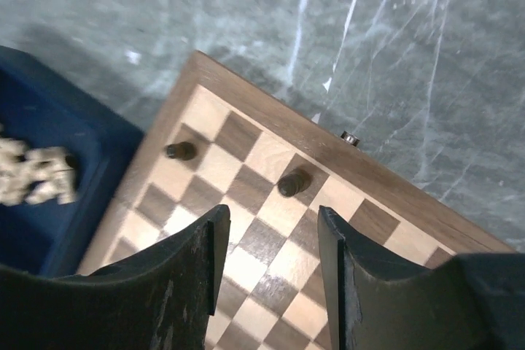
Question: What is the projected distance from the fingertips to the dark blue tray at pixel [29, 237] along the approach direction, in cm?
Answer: About 7.8 cm along the axis.

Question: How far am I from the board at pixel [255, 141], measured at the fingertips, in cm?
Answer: 10.7 cm, roughly.

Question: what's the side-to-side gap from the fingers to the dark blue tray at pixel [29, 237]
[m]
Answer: Something like 0.264 m left.

